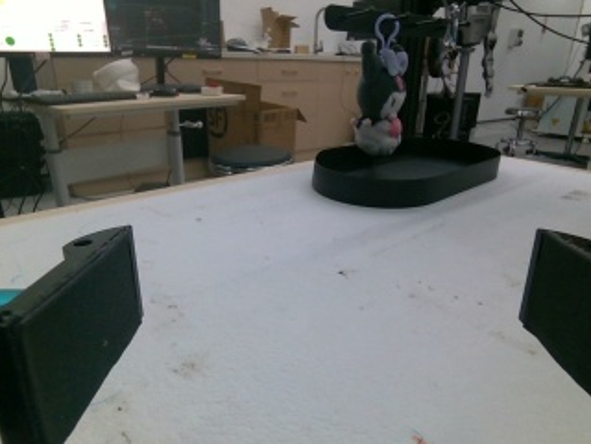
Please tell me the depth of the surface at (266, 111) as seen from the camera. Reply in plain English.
Somewhere near 232 centimeters.
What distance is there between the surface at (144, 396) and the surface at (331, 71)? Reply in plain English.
They're about 313 centimeters apart.
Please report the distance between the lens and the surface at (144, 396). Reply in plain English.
I'd estimate 17 centimeters.
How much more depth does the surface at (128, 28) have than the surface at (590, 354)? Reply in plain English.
Looks like 161 centimeters.
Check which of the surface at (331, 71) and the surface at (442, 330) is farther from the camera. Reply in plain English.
The surface at (331, 71) sits farther back.
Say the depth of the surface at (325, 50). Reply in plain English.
The depth is 321 centimeters.
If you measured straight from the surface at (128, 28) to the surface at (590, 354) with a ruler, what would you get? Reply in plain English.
They're about 198 centimeters apart.
